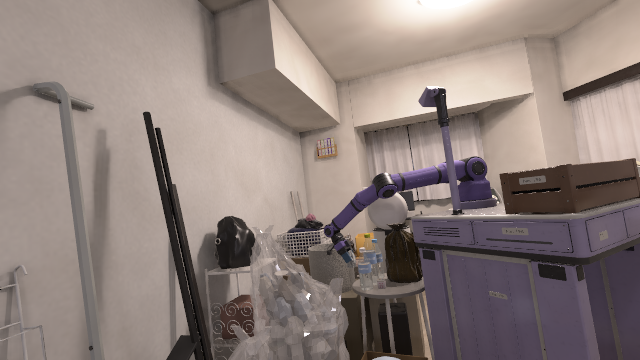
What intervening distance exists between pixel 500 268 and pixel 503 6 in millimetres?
2156

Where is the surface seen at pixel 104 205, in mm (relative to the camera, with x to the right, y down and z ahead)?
(-790, 93, 1071)

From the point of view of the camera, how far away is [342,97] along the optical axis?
3.32 metres

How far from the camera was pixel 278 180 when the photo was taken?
2.67 m

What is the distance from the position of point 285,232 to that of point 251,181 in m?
0.58

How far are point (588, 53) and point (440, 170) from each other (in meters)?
2.33

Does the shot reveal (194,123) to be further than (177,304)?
Yes

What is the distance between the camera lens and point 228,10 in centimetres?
192.1

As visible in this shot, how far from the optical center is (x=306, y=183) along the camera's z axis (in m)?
3.42

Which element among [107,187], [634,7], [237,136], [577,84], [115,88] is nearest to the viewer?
[107,187]

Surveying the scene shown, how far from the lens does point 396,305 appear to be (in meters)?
1.58

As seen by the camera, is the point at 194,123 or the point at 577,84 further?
the point at 577,84

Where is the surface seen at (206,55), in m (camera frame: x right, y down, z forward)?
(-0.709, -0.778, 1.825)

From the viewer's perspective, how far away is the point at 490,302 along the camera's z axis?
1.13 meters

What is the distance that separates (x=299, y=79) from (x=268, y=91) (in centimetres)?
25.0

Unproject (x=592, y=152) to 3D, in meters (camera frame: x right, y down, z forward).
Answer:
(2.485, -0.251, 2.663)

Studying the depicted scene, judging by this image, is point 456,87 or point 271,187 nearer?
point 271,187

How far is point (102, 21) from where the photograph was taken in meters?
1.16

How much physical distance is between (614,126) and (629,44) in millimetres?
640

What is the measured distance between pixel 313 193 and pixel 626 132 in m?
2.83

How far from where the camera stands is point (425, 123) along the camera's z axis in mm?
3642

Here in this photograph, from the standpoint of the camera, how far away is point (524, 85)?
108.56 inches

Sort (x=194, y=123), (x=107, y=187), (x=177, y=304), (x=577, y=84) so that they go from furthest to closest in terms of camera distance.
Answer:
(x=577, y=84) → (x=194, y=123) → (x=177, y=304) → (x=107, y=187)
